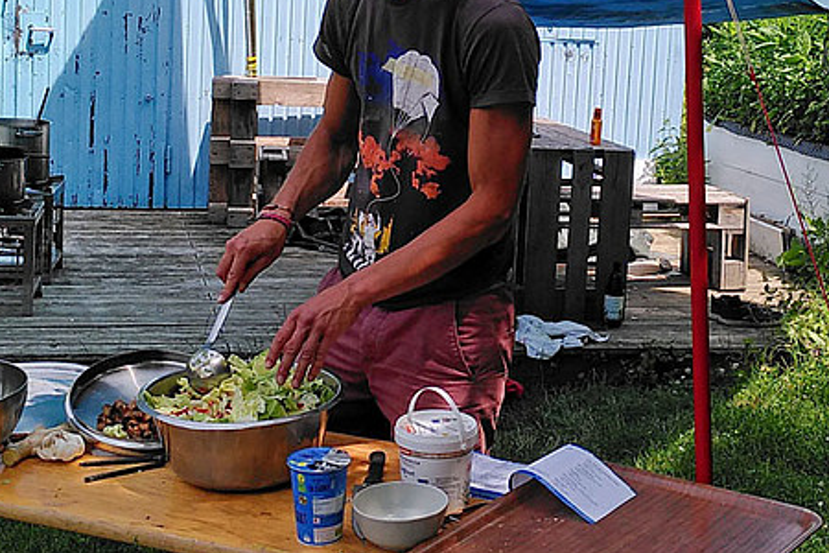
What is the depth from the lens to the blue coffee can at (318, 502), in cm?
199.5
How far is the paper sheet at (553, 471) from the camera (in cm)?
220.1
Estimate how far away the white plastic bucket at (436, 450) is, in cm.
210.5
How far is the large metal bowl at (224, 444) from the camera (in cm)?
219.3
